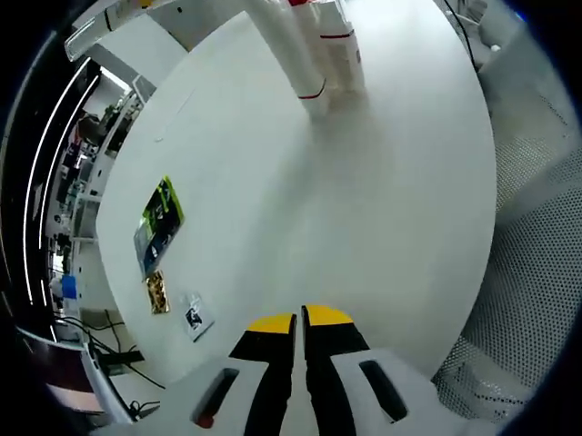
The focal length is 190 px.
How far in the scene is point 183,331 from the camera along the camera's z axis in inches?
7.59

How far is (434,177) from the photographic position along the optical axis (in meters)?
0.133

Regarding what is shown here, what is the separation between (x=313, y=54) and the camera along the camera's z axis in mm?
122

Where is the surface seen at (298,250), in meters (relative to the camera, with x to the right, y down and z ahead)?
(0.003, 0.027, 0.164)

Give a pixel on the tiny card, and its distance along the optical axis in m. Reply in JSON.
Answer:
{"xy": [195, 316], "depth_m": 0.190}

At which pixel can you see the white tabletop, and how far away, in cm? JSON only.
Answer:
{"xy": [364, 209], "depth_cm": 15.1}

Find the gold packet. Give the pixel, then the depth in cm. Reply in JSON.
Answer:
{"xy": [158, 292], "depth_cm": 22.4}

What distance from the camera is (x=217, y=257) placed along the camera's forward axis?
19.4 cm

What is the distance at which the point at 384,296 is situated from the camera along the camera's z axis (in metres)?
0.129

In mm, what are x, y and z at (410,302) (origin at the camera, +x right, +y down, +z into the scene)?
(89, 65, 120)

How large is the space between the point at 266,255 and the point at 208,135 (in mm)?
212

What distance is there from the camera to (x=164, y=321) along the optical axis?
21.1 centimetres

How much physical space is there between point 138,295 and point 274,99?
406 mm

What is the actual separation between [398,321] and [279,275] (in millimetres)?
109

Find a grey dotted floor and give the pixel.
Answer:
(523, 272)

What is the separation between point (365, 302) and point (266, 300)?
86 mm

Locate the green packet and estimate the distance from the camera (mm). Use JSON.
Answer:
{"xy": [159, 222], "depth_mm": 253}

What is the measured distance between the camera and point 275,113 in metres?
0.215

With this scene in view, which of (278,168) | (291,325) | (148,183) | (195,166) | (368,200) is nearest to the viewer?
(291,325)

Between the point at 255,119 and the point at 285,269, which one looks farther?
the point at 255,119

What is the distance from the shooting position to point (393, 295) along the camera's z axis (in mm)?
127

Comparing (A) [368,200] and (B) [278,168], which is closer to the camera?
(A) [368,200]
